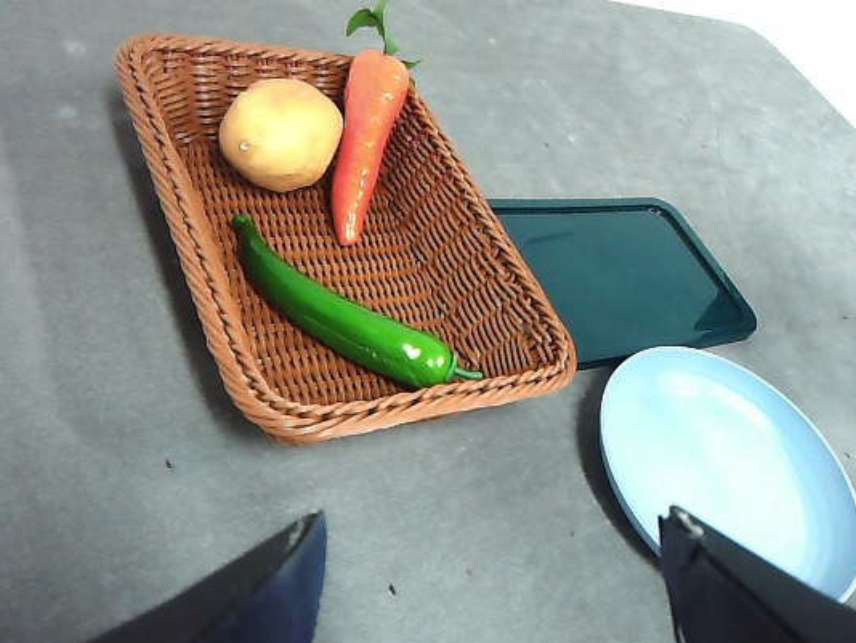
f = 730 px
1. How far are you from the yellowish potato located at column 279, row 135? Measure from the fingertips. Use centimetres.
Approximately 36.5 centimetres.
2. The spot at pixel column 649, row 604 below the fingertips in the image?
Yes.
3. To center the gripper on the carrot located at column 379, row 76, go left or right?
Left.
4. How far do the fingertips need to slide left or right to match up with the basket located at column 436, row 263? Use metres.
0.039 metres to the left.
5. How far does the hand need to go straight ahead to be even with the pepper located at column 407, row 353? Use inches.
Approximately 10.2 inches.
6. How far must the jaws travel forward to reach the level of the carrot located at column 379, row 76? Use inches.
Approximately 15.9 inches.
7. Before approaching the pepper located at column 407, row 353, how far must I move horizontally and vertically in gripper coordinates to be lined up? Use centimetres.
4.8 centimetres to the left, then 5.0 centimetres down.
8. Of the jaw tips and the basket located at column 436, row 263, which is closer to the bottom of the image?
The jaw tips.
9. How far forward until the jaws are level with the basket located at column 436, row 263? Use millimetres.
Approximately 360 millimetres.
